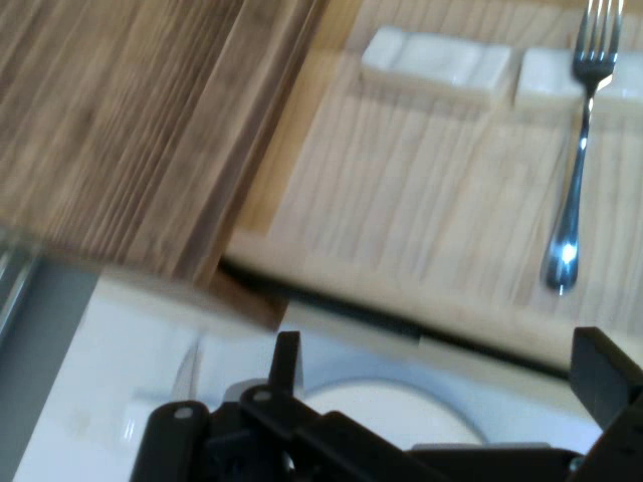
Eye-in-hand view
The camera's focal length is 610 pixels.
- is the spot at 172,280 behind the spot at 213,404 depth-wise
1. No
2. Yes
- 1. No
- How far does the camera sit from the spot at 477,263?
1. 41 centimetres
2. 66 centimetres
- 1. 41 centimetres
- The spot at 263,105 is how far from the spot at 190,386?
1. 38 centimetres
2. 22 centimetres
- 2. 22 centimetres
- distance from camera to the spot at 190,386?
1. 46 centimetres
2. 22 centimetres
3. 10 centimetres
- 1. 46 centimetres
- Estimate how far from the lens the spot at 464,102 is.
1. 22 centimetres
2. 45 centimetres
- 2. 45 centimetres
